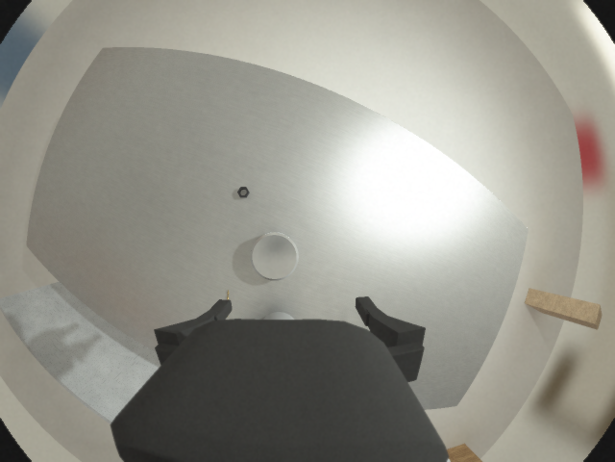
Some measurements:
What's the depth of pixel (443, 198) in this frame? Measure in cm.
46.5 cm
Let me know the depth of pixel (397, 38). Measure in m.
1.097 m
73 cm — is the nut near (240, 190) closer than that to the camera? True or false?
true
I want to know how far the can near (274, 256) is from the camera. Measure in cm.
38.0 cm
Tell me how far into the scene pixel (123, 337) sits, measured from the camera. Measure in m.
0.527 m
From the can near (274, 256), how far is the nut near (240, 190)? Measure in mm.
137 mm
